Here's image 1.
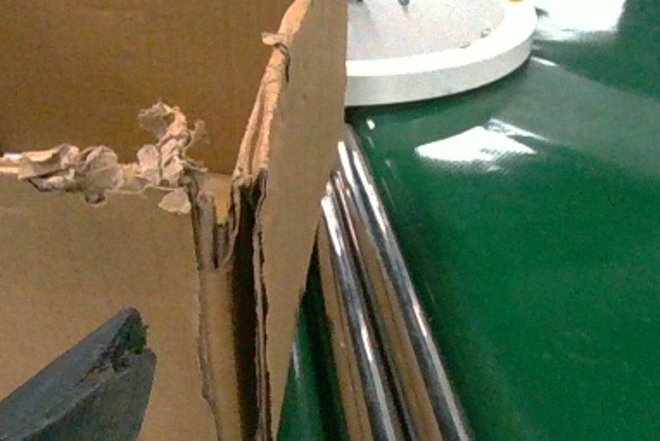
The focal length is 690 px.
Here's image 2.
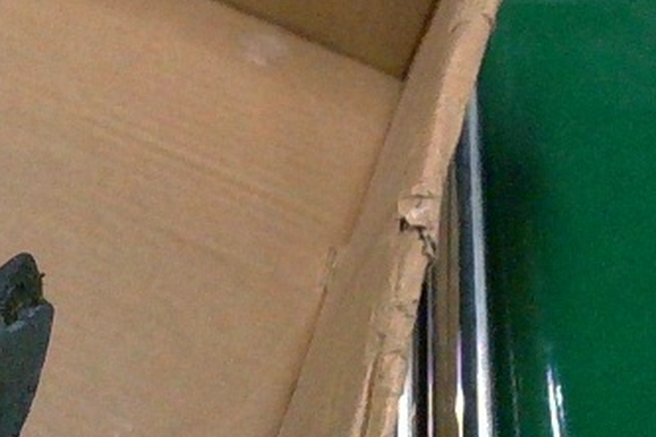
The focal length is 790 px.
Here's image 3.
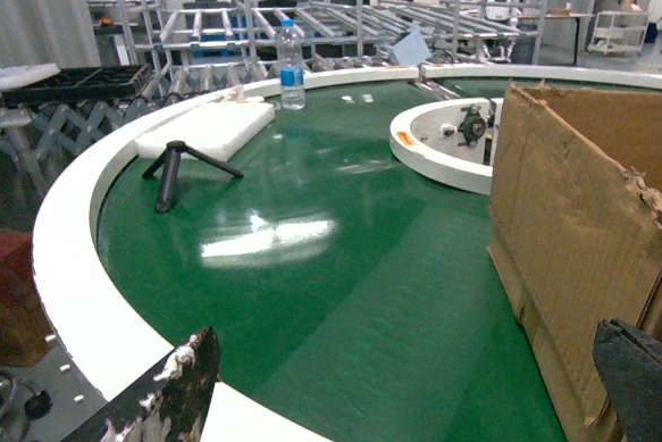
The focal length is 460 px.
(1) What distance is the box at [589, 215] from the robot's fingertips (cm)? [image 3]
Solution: ~23.4cm
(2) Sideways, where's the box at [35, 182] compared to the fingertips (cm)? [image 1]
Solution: left by 9.8cm
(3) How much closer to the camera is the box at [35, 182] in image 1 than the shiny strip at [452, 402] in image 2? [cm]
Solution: 18.1cm
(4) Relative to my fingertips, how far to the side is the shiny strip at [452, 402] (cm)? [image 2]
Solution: right by 5.6cm
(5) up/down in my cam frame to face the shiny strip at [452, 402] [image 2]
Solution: down
